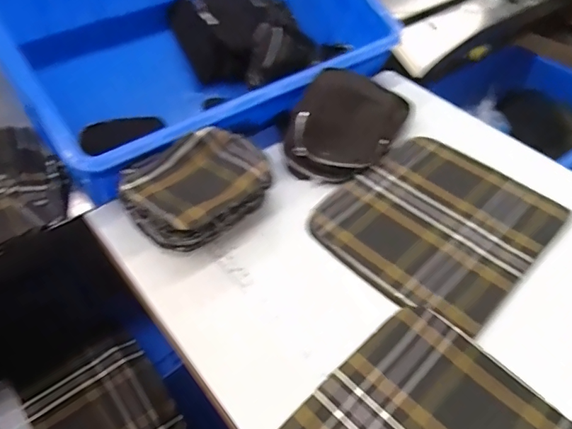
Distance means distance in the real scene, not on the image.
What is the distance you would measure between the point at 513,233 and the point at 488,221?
31mm

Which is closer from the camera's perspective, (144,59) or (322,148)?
(322,148)

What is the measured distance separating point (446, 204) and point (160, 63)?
613 millimetres

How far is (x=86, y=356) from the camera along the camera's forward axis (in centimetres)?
68.4

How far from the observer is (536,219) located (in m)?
0.543

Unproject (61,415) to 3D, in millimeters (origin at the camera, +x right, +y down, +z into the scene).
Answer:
(-289, 258, 617)

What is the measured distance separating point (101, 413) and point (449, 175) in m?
0.544

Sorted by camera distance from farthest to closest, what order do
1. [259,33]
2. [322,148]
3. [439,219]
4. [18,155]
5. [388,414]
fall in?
[259,33] > [18,155] > [322,148] > [439,219] > [388,414]

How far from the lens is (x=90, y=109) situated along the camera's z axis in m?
0.905

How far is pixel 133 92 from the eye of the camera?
3.021 feet

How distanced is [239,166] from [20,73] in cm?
48.9

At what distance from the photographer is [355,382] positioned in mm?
430

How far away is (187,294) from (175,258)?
49mm

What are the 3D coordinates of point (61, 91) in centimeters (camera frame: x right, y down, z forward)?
(-39.8, -21.8, 85.0)

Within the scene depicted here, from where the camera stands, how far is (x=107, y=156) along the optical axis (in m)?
0.528

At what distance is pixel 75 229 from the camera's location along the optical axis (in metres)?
0.590

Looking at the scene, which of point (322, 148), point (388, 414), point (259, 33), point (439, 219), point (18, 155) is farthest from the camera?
point (259, 33)

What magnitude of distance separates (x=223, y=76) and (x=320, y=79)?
260mm

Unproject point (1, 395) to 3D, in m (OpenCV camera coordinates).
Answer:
(-0.380, 0.242, 0.644)

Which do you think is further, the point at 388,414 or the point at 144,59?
the point at 144,59

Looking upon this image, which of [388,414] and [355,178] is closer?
[388,414]

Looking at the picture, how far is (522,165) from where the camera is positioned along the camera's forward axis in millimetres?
633

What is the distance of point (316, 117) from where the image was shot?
614 millimetres
